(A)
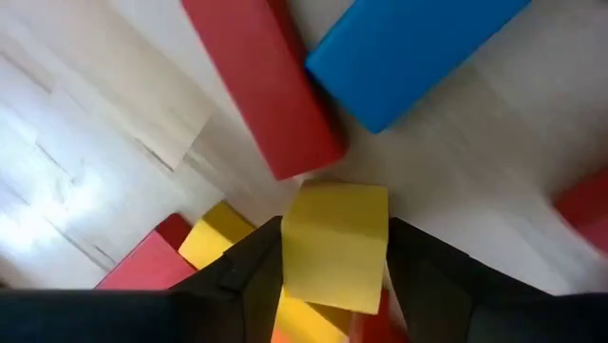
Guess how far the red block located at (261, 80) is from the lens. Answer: 89 millimeters
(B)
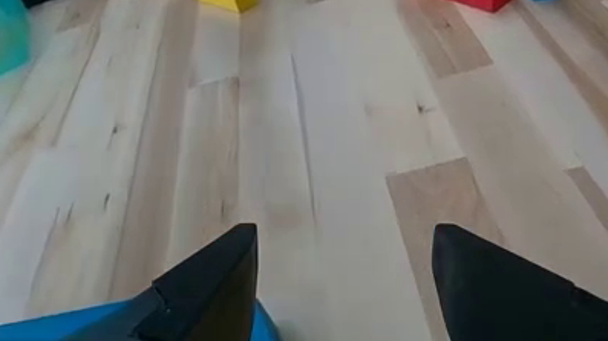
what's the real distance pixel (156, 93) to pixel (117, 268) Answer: 170 millimeters
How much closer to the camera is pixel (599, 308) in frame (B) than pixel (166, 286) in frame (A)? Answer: 72 millimeters
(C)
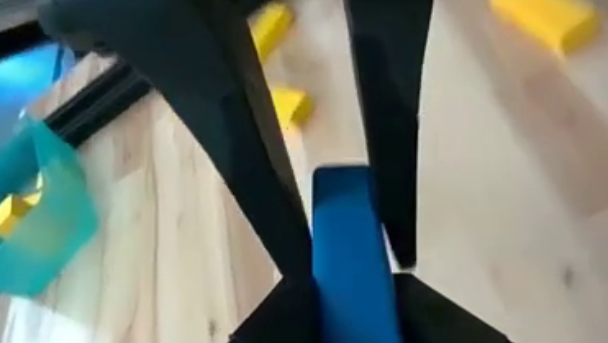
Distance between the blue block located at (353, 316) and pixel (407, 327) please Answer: 9 millimeters
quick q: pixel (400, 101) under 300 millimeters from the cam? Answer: Yes
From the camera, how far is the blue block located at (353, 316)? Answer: 86 millimeters
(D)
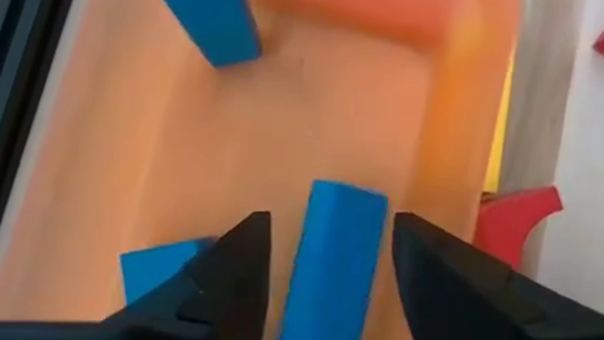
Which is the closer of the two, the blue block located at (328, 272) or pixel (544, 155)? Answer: The blue block located at (328, 272)
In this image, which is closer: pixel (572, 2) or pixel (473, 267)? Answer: Pixel (473, 267)
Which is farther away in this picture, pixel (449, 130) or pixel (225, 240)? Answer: Pixel (449, 130)
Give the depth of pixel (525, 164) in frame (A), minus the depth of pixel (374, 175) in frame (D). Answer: -102 millimeters
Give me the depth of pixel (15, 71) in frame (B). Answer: 511 millimeters
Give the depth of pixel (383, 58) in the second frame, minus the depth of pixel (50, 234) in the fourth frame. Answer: 169 millimeters
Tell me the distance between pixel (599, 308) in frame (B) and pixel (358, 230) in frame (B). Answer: 194 millimeters
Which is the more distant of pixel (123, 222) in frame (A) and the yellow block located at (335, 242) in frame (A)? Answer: Pixel (123, 222) in frame (A)
